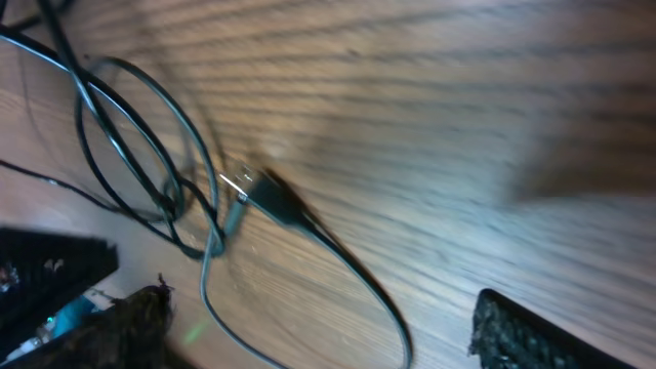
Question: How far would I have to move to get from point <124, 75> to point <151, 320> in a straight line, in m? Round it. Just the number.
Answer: 0.15

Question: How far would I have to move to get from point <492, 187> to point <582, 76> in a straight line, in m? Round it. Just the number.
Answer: 0.04

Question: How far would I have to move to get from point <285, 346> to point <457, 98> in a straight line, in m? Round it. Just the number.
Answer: 0.23

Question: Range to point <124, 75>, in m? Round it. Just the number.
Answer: 0.18

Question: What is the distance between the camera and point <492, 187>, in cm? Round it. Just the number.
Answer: 11

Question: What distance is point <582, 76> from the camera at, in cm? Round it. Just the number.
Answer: 8

